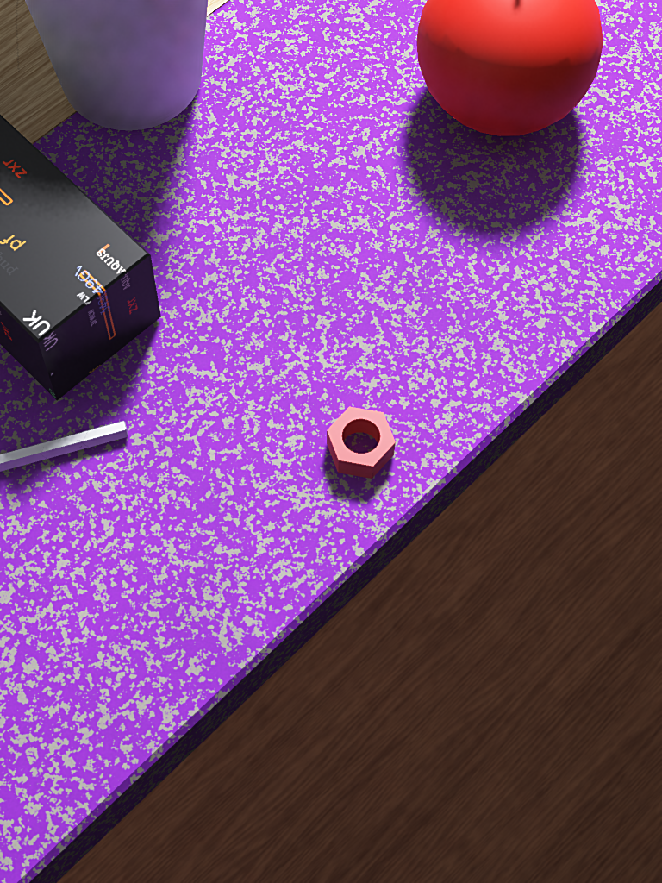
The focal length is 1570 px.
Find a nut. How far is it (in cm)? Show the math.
Location: (362, 424)
Endpoints: (326, 437), (394, 448)
Size in the image = √((394 − 326)² + (448 − 437)²) = 69 px
Actual size ≈ 2.2 cm
Depth = focal length × actual size ÷ size in the image = 1570 × 2.2 ÷ 69 = 50.1 cm
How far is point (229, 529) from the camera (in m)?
0.50
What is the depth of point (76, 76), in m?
0.53
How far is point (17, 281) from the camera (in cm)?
48.5
